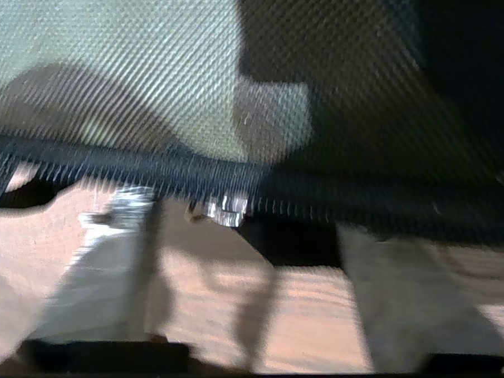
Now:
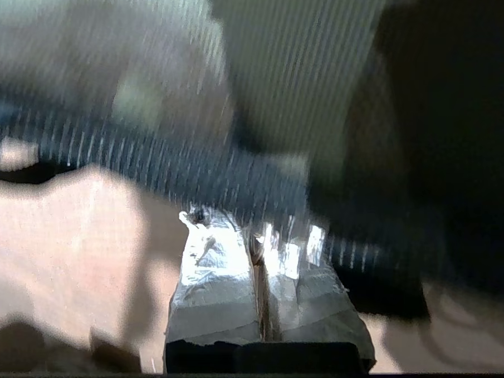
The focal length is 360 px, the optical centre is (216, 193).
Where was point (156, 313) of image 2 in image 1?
[171, 296]
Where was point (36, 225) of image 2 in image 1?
[49, 239]
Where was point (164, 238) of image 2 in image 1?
[165, 229]
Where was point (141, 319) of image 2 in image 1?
[159, 303]
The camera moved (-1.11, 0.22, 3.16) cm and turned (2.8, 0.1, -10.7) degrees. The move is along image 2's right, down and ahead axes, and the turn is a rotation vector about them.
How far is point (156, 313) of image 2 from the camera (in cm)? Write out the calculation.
Match in image 1: (171, 296)
Lens distortion: small
Corrected for the turn = (171, 296) rotated by (-2.8, -0.1, 10.7) degrees = (149, 305)
Shift in y = 305 - 313 = -8 px, too small to triangulate
Estimated depth ≈ 31.2 cm
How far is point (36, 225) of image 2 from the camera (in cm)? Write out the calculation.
Match in image 1: (49, 239)
Lens distortion: small
Corrected for the turn = (49, 239) rotated by (-2.8, -0.1, 10.7) degrees = (40, 225)
Shift in x = 40 - 36 = 4 px, too small to triangulate
Estimated depth ≈ 33.2 cm
